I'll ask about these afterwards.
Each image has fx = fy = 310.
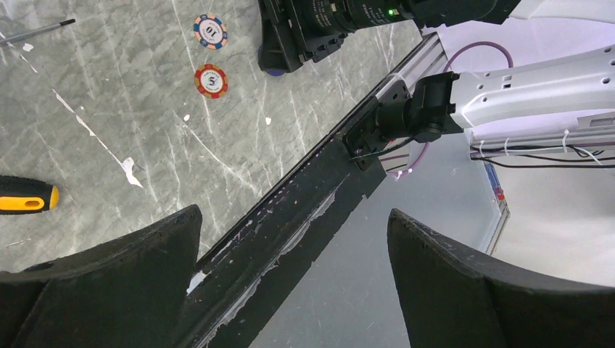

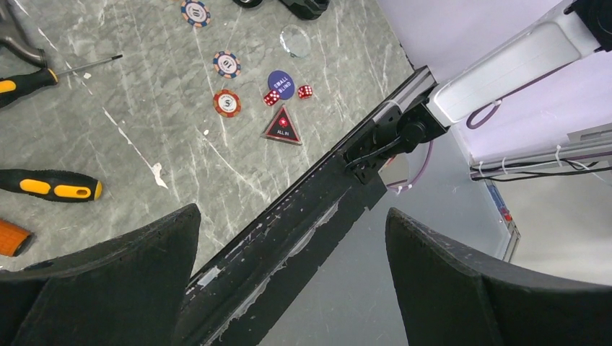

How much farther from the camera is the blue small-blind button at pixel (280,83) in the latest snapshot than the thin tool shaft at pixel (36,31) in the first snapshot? 22.1 centimetres.
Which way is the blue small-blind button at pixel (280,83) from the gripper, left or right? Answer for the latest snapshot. Left.
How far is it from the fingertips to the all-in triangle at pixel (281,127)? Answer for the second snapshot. Around 34.2 centimetres.
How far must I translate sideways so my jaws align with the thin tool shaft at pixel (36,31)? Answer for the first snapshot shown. Left: 23.3 centimetres.
